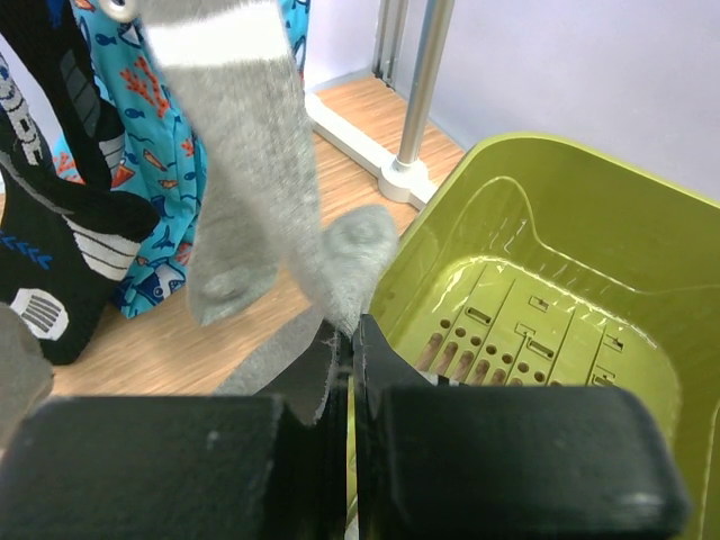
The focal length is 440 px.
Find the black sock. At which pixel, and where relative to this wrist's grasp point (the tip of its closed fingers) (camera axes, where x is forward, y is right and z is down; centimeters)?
(70,214), offset (10.4, -16.5, -5.2)

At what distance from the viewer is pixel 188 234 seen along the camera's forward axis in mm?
418

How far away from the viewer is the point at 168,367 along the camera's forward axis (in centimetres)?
38.4

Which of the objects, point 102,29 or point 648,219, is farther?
point 648,219

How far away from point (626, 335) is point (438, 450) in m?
0.460

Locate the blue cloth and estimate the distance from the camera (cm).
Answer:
(163, 186), 39.0 cm

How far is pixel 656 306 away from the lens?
0.396m

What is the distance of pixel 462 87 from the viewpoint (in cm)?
62.4

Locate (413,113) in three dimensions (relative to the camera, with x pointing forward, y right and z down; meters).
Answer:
(0.451, 0.053, -0.163)

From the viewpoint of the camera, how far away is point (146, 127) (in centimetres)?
35.0

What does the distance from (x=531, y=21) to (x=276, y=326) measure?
0.448 m

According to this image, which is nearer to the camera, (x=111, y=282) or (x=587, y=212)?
(x=111, y=282)

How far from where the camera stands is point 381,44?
0.688m

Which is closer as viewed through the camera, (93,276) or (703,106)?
(93,276)

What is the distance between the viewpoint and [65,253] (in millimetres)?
297

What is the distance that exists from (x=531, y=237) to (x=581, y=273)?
0.059 metres

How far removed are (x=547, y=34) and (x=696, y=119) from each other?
7.25 inches

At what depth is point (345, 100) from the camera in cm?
64.0

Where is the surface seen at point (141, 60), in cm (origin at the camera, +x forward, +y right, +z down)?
(31.0, -15.6, -15.1)
